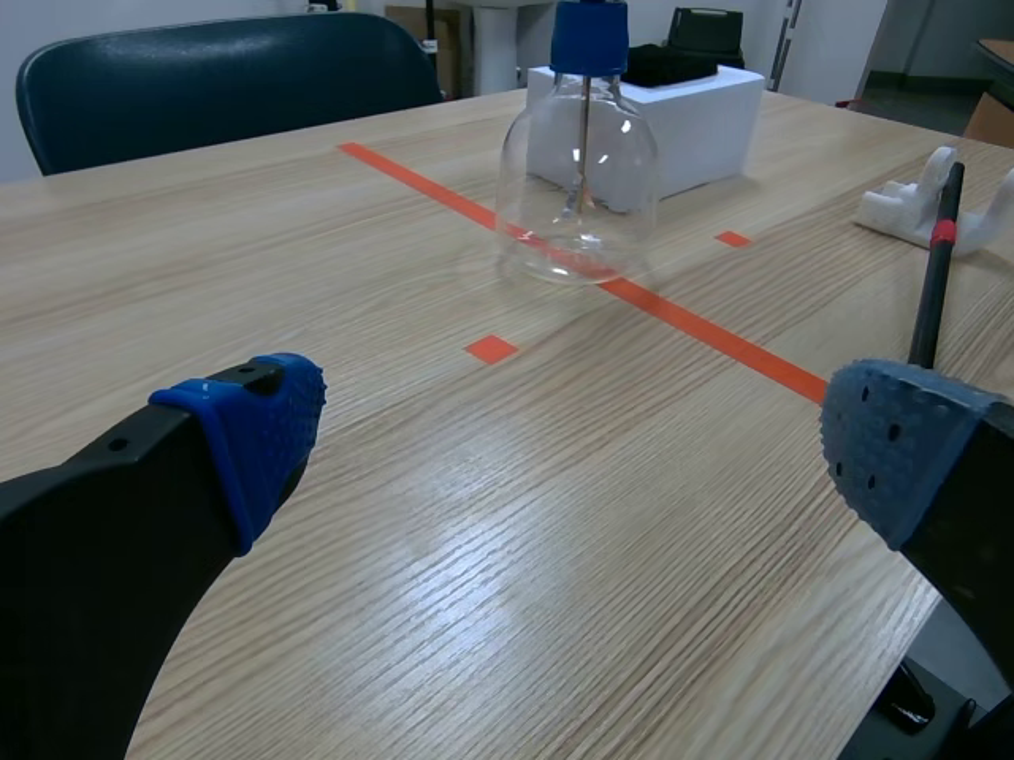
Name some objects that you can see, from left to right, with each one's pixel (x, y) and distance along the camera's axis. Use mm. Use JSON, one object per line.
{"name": "dark blue chair", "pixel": [111, 98], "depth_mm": 520}
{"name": "clear glass bottle", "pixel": [577, 198], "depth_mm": 338}
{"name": "black cloth", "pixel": [650, 65], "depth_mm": 466}
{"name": "white foam box", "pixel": [702, 130], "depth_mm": 469}
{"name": "white plastic holder", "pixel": [908, 212], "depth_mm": 433}
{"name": "black rod", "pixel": [922, 352], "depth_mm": 303}

